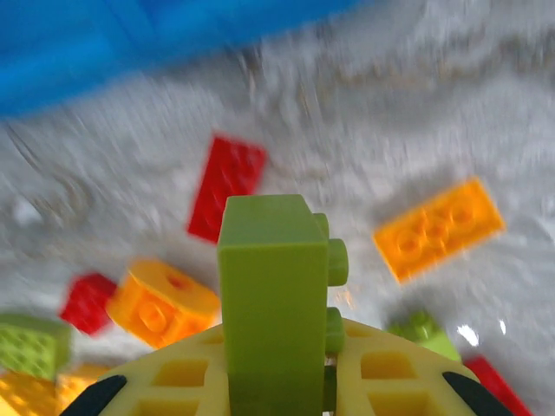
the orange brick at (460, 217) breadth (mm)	31
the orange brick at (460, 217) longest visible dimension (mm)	64
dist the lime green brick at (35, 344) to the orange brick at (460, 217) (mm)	285
